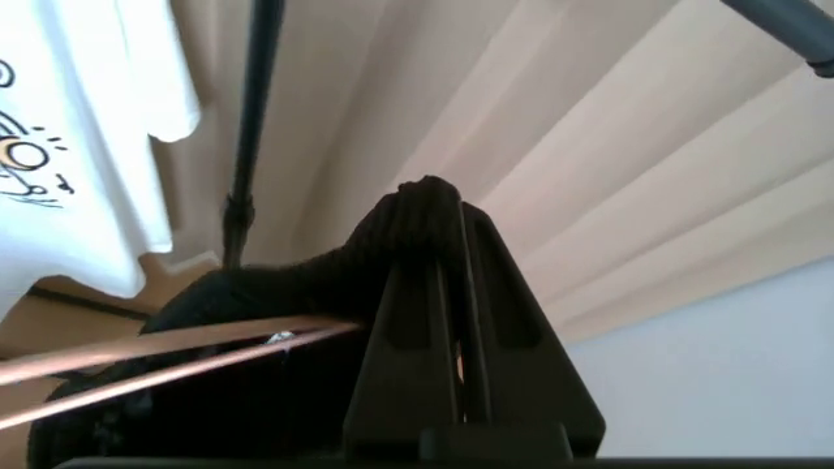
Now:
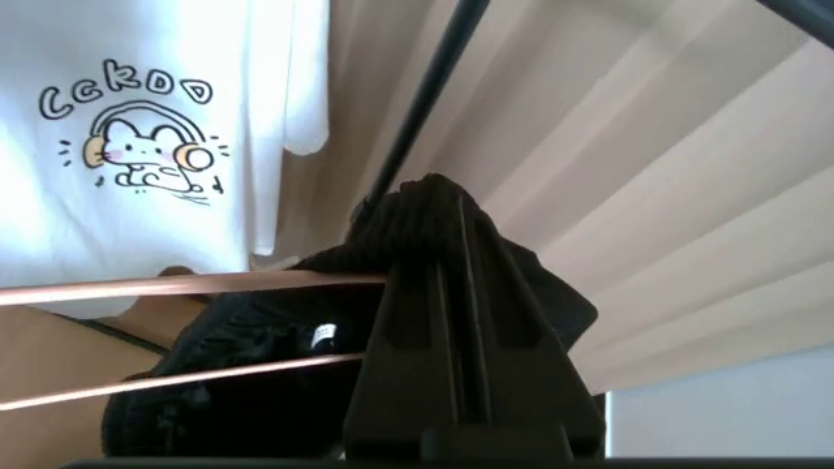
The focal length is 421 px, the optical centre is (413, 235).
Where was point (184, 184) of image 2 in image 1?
[19, 186]
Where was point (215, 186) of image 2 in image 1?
[62, 186]
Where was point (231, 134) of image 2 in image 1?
[62, 125]
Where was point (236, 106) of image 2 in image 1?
[58, 88]
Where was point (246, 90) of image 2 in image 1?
[69, 68]
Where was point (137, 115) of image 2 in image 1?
out of view
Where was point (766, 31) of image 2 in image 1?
out of view
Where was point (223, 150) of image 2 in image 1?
[56, 143]
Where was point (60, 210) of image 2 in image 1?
out of view
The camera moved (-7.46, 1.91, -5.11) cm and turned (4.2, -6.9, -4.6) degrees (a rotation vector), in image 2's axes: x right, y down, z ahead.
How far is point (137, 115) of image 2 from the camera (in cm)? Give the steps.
In image 1: out of view, so can't triangulate
Depth by eye ≈ 49.8 cm
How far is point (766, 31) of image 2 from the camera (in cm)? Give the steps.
In image 1: out of view, so can't triangulate
Depth by eye ≈ 43.6 cm
